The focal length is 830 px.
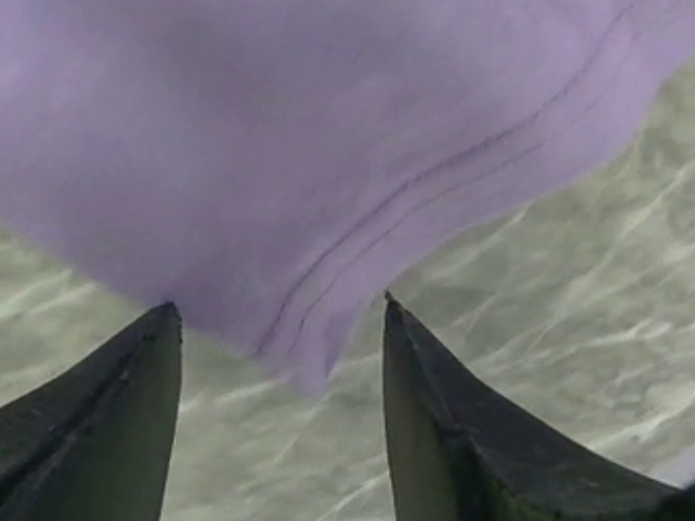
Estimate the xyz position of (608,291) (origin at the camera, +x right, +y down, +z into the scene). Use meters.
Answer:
(0.065, 0.008, 0.209)

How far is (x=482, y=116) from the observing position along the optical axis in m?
0.152

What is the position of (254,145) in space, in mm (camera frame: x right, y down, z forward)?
(-16, -20, 141)

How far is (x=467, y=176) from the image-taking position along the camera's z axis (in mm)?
162

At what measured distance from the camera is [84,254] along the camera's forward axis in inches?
5.72

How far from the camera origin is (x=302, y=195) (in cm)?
15.2

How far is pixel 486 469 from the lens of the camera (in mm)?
79

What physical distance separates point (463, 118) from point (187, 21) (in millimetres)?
55

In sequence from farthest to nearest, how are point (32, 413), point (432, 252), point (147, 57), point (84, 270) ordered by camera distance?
point (432, 252) → point (84, 270) → point (147, 57) → point (32, 413)

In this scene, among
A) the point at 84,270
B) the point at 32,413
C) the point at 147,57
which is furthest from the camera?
the point at 84,270

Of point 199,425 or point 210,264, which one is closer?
point 210,264

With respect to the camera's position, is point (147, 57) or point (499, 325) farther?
point (499, 325)

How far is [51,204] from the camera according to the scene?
0.443 ft

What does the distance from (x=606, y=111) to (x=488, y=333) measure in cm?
6.6

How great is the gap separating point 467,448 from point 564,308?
0.129 meters

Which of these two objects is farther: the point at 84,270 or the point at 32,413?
the point at 84,270

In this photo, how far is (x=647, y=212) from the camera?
0.193 metres

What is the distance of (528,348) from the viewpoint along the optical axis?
0.215m

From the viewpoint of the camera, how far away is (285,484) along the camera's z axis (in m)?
0.221

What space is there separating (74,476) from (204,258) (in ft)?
0.242

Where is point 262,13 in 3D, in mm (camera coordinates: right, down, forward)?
(-13, -38, 124)

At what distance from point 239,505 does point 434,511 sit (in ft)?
0.476
